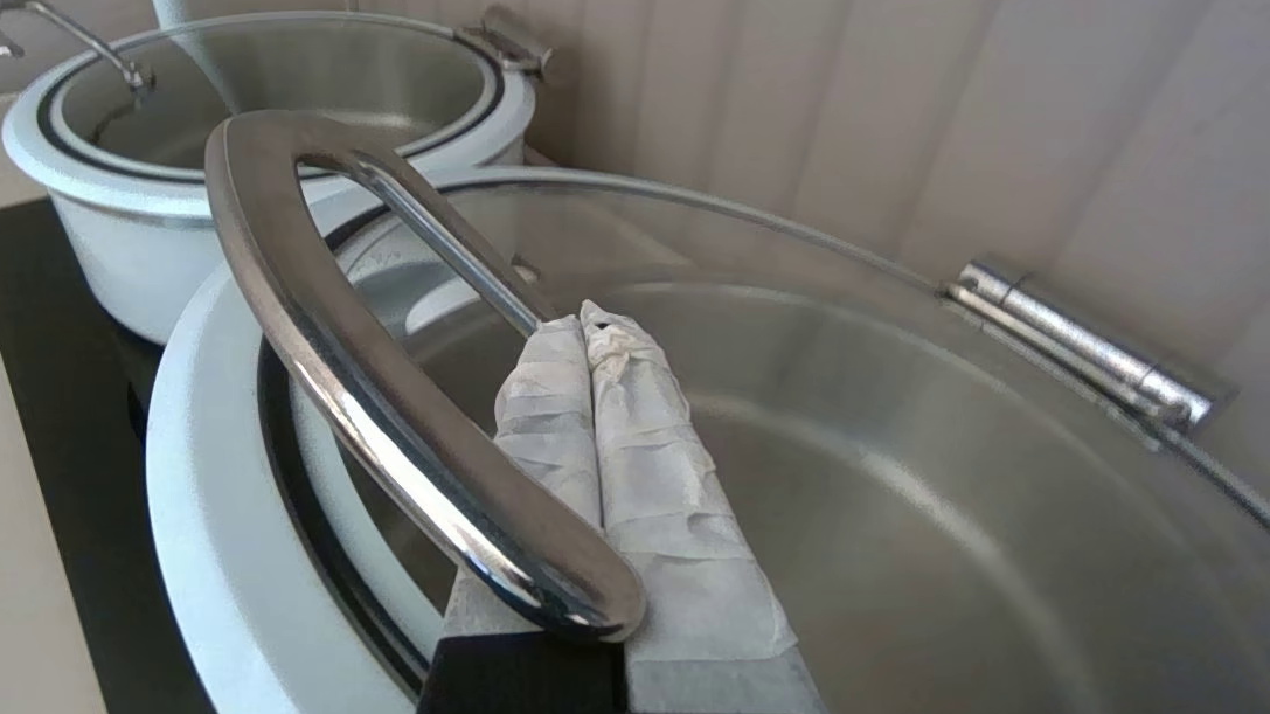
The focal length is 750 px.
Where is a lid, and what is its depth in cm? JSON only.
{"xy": [374, 70], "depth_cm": 61.9}
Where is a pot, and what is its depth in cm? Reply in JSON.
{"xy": [109, 123], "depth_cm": 48.0}
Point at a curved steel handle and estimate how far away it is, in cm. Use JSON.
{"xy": [125, 67], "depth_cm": 45.9}
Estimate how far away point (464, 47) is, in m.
0.575
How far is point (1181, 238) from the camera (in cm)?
31.5
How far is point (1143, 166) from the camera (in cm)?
31.9
